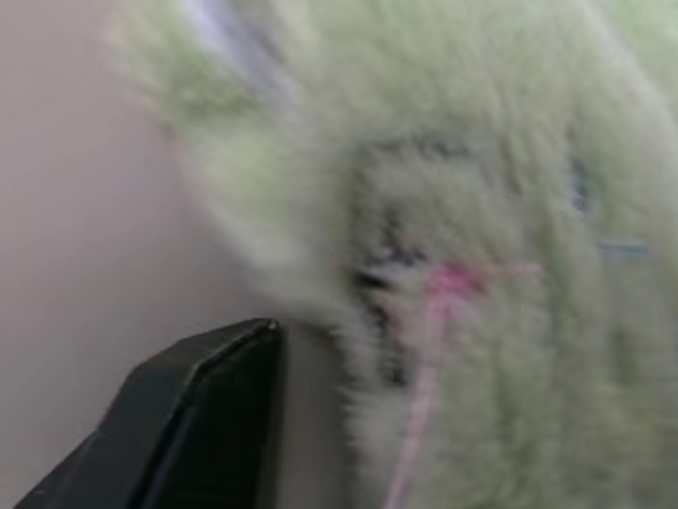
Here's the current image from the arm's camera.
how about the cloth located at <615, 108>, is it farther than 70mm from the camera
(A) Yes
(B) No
(A)
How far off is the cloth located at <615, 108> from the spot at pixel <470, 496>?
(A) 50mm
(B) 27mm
(A)
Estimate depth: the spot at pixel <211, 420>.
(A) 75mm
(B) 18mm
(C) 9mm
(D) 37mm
(A)
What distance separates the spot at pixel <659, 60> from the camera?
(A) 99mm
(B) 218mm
(A)
